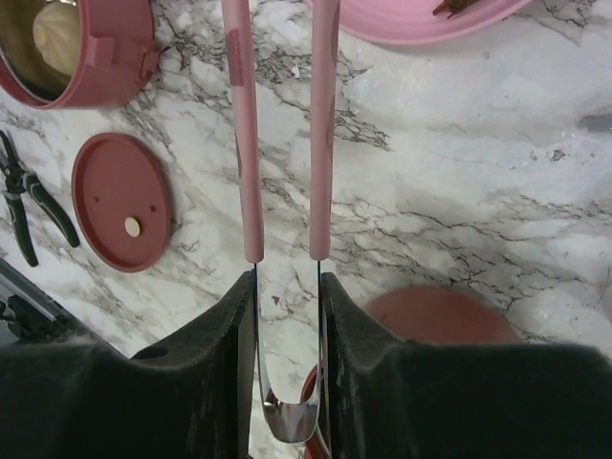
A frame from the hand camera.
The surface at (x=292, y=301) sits 343mm from the camera.
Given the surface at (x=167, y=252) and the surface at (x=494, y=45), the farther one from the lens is the surface at (x=167, y=252).
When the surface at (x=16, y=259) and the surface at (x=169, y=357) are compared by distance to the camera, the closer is the surface at (x=169, y=357).
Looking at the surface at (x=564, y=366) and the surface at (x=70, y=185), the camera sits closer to the surface at (x=564, y=366).
